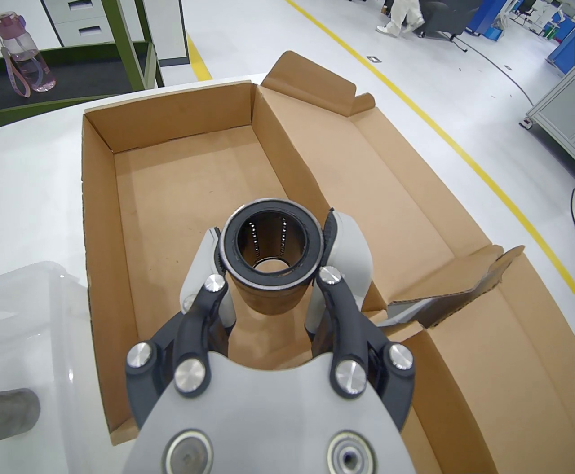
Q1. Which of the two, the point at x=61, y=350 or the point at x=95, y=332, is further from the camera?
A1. the point at x=61, y=350

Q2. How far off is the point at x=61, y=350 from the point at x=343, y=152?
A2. 379mm

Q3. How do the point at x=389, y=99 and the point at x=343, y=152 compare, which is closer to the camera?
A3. the point at x=343, y=152

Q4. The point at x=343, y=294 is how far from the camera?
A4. 81mm

